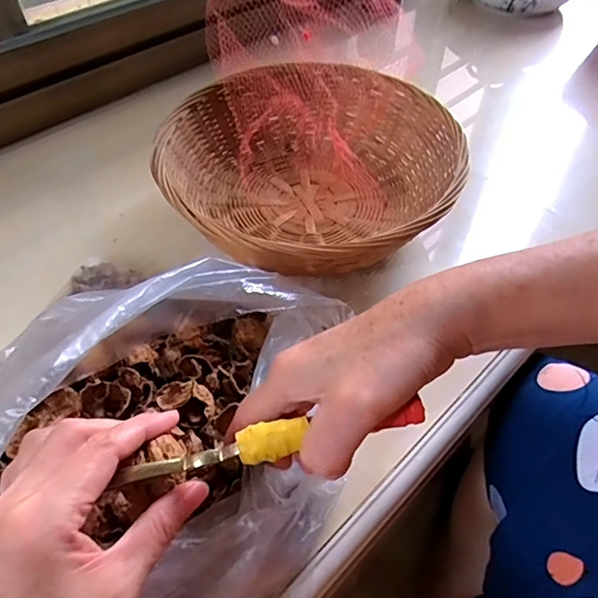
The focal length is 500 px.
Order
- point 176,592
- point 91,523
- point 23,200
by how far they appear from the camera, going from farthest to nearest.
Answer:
point 23,200 → point 91,523 → point 176,592

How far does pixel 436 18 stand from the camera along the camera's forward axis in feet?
3.698

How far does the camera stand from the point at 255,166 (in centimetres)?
52.2

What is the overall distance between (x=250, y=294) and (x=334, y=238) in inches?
6.11

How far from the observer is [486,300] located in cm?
21.9

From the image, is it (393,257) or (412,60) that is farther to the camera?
(412,60)

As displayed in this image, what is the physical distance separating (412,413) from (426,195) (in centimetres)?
29.7

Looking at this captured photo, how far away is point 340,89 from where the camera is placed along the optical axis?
0.527m

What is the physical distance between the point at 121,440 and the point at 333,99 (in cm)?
42.6

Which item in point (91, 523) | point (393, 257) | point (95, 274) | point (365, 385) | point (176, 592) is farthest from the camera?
point (393, 257)

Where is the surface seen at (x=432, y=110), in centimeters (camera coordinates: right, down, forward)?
(12.8, -18.1, 47.9)

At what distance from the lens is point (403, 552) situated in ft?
2.347

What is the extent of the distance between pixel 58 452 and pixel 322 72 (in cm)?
43.3

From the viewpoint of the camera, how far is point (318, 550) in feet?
0.986

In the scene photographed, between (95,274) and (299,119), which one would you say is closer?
(95,274)

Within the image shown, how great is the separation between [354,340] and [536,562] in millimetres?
306

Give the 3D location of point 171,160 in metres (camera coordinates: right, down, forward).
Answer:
(-0.116, -0.125, 0.452)

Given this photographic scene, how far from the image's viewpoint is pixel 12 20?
1.723ft

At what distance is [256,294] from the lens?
1.090 feet

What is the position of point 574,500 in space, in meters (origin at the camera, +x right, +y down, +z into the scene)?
(0.207, 0.151, 0.375)

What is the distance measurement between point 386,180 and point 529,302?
31.6cm

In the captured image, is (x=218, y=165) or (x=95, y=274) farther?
(x=218, y=165)

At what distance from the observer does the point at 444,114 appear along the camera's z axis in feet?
1.533
